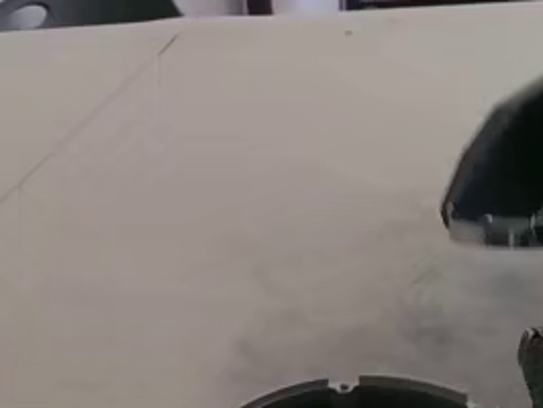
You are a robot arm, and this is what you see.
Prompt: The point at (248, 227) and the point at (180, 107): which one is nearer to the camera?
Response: The point at (248, 227)

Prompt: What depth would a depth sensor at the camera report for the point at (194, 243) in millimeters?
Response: Roughly 336 mm

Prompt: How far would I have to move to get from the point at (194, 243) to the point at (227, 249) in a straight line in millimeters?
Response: Roughly 16 mm

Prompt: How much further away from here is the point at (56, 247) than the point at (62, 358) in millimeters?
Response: Roughly 71 mm

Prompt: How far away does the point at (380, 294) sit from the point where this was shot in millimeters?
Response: Roughly 292 mm

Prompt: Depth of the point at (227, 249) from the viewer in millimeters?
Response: Roughly 330 mm

